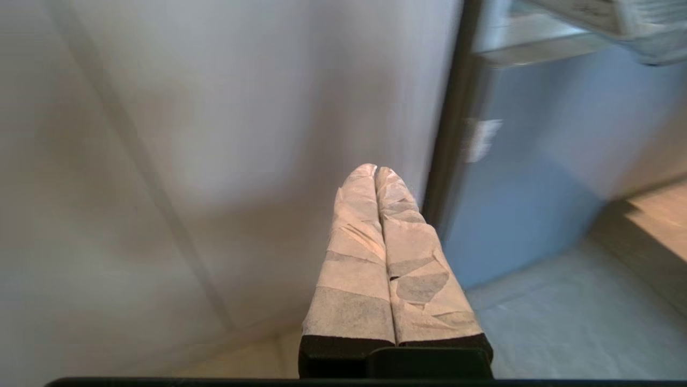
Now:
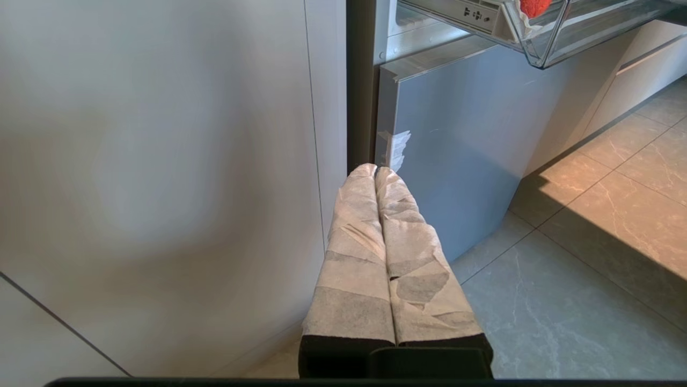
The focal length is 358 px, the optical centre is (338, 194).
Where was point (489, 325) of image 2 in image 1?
[544, 339]
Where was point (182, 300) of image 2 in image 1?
[265, 243]
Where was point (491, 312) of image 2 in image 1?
[548, 327]
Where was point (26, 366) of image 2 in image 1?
[147, 266]
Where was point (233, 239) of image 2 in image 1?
[318, 197]
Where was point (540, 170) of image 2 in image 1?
[630, 195]
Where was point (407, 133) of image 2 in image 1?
[498, 121]
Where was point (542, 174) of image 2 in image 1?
[631, 200]
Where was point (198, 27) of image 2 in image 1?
out of view
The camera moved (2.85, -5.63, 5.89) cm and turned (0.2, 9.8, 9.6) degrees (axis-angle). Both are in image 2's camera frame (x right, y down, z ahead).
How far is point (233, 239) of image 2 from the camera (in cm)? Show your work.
In image 1: (318, 197)
Lens distortion: small
Without the rotation = (318, 197) rotated by (-0.2, -9.8, -9.6) degrees = (257, 207)
Disparity in y = 207 − 239 = -32 px
Pixels from centre = 207 − 194 = 13 px
Depth = (focal length × move down − pixels from centre × move ahead) / disparity = (358 × (-5.63) − 13 × 5.89) / (-32) = (-2015.54 − 76.57) / (-32) = -2092.11 / (-32) = 65.4 cm
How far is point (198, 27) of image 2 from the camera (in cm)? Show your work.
In image 1: out of view, so can't triangulate
Estimated depth ≈ 40.5 cm
